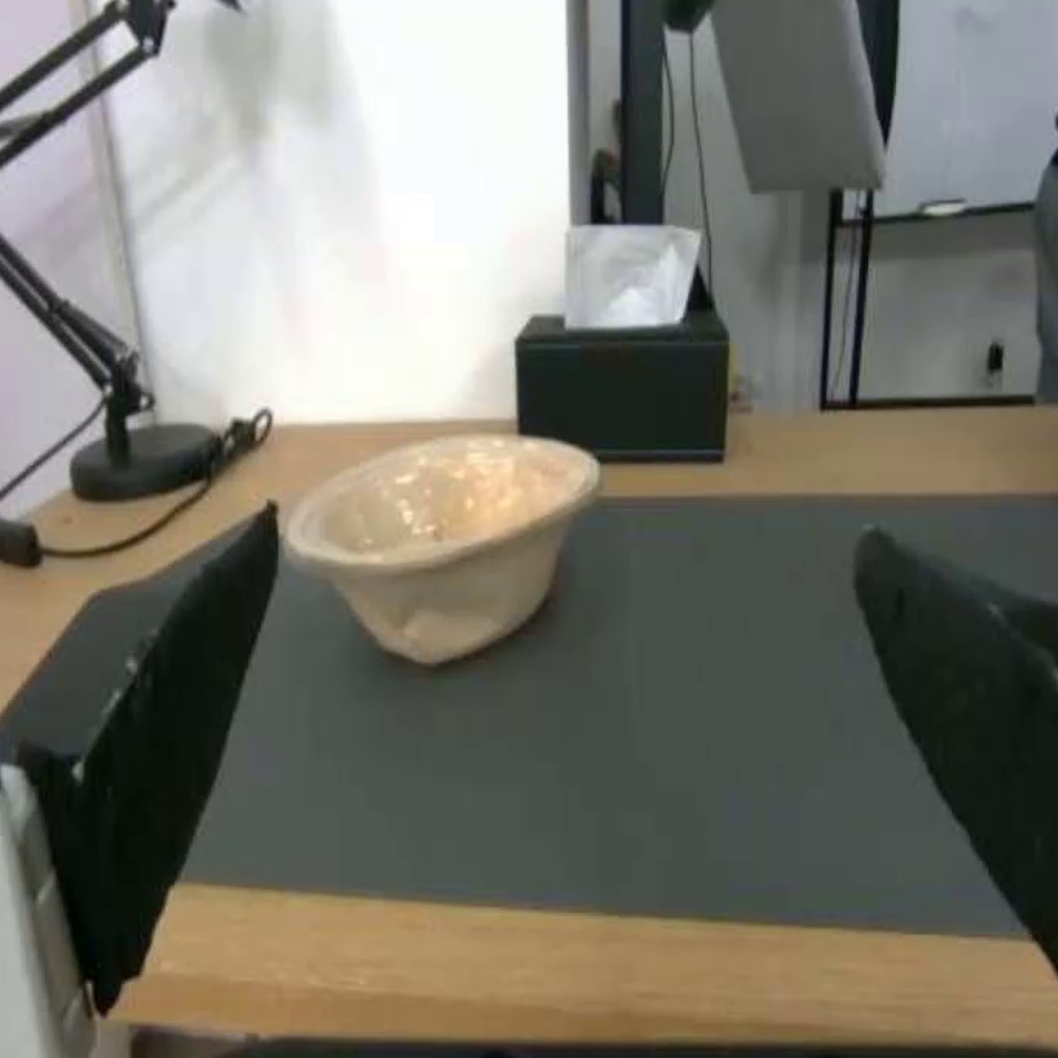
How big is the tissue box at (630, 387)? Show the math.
Real span: about 19.8 cm
Edges: (517, 387), (727, 387)
Span in the image = 727 - 517 = 210 px
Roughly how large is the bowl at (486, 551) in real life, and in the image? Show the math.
Real span: about 13.8 cm
Edges: (385, 454), (541, 604)
Span in the image = sqrt((541 - 385)^2 + (604 - 454)^2) = 216 px
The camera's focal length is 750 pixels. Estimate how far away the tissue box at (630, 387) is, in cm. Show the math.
Depth = focal length * real span / span in the image = 750 * 19.8 / 210 = 70.7 cm
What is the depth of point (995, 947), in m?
0.286
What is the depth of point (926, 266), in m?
2.669
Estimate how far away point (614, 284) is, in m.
0.744
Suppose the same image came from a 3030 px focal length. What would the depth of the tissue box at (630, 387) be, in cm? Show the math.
Depth = focal length * real span / span in the image = 3030 * 19.8 / 210 = 285.7 cm
